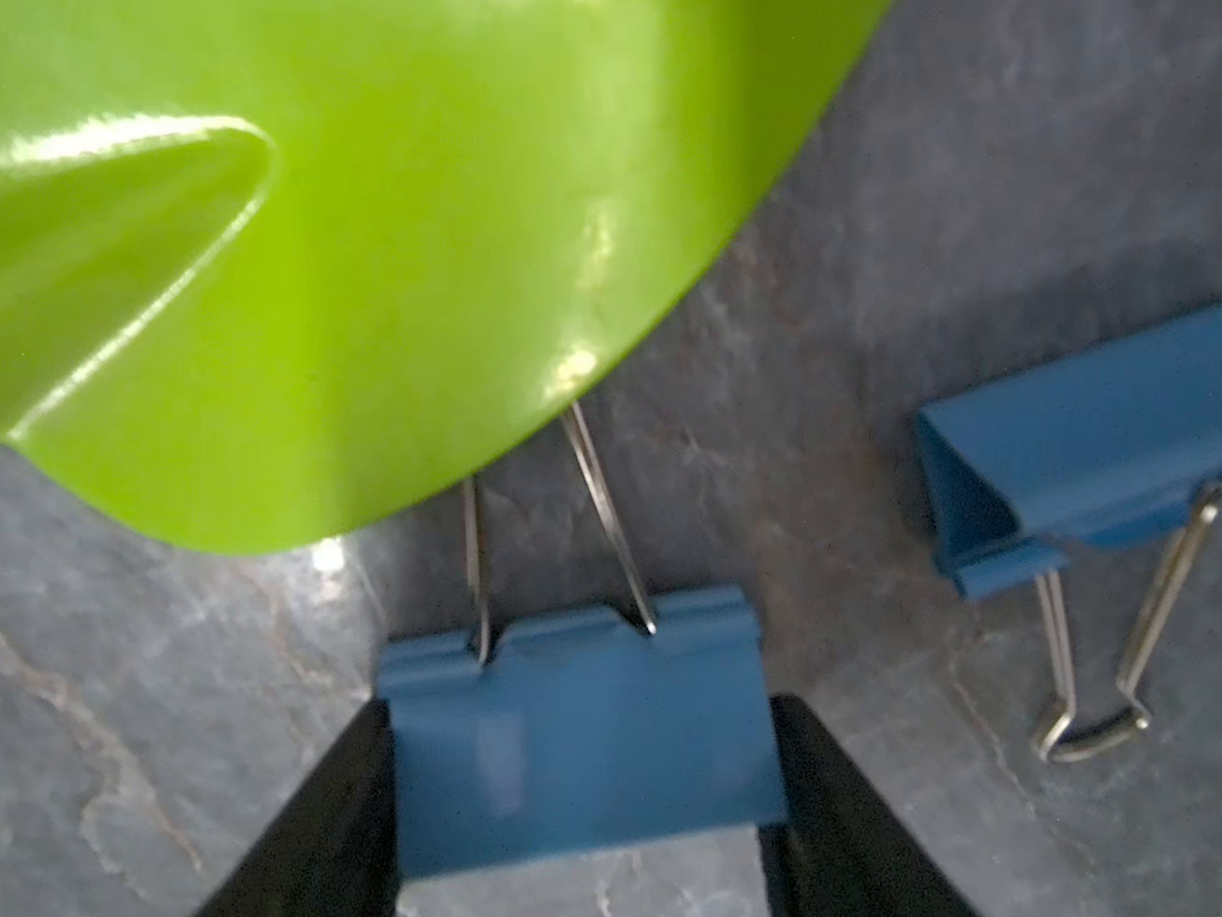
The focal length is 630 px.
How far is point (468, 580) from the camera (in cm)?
8.7
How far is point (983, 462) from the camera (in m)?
0.071
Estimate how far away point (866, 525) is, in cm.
8.9
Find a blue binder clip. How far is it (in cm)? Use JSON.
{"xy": [582, 732], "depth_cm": 8.2}
